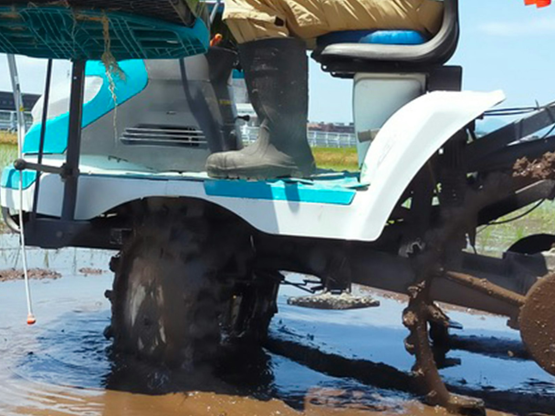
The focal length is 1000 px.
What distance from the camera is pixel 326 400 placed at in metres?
4.47

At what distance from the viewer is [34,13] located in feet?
12.3

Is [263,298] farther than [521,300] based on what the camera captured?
Yes

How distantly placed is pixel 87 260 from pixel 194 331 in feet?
16.2

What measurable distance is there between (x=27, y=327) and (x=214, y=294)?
174cm

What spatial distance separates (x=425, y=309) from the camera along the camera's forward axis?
4.07 metres

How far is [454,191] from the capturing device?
171 inches

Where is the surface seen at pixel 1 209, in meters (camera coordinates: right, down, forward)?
(-1.35, 0.01, 4.80)

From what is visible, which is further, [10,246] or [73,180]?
[10,246]

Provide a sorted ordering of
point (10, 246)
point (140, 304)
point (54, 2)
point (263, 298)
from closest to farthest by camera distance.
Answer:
point (54, 2) < point (140, 304) < point (263, 298) < point (10, 246)

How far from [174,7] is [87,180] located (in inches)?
41.6

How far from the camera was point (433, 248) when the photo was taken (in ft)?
13.4

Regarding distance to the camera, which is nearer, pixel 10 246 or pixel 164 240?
pixel 164 240

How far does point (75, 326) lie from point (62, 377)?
4.07 ft

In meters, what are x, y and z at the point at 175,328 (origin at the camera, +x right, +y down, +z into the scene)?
(-0.43, 0.51, 4.25)

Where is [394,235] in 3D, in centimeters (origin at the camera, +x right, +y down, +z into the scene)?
(51, 12, 447)

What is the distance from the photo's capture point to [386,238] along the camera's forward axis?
448 cm

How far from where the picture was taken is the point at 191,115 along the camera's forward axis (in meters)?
4.87

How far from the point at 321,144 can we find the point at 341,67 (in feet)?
109

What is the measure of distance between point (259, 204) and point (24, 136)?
1.44m

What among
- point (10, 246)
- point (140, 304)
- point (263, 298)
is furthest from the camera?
point (10, 246)

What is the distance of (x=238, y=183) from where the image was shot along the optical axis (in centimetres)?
400

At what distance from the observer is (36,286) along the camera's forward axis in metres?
7.14
